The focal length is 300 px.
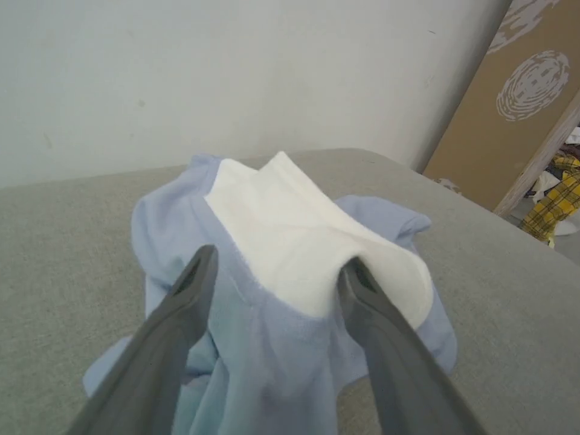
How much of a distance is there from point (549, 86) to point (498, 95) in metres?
0.114

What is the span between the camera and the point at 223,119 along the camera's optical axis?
52.2 centimetres

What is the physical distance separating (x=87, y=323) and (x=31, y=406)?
0.045 meters

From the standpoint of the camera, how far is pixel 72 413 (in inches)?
4.88

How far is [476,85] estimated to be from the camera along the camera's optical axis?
0.832 metres

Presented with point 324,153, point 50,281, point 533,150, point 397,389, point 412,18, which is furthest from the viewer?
point 533,150

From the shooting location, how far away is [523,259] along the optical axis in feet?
1.204

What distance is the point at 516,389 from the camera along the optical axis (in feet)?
0.675

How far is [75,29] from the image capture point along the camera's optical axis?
34.5cm

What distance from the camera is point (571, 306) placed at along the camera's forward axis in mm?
303

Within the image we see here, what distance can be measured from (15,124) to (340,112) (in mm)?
567

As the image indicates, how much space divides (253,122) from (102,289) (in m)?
0.443

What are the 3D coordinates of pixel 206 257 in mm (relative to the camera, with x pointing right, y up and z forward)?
(-27, -13, 95)

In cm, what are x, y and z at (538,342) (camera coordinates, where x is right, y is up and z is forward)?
(22.0, -11.1, 25.1)

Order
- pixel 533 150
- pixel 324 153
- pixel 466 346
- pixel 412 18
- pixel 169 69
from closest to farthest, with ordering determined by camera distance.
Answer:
1. pixel 466 346
2. pixel 169 69
3. pixel 324 153
4. pixel 412 18
5. pixel 533 150

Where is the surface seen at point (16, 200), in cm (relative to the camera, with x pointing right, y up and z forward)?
(-22.4, 1.4, 23.4)

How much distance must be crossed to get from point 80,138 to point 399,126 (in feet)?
2.445

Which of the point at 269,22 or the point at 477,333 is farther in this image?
the point at 269,22

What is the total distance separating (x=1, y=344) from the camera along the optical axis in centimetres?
13.9

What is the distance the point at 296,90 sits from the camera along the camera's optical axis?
0.576m

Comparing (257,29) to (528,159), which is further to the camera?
(528,159)

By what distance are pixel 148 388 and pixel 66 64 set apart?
449mm

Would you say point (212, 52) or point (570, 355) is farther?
point (212, 52)
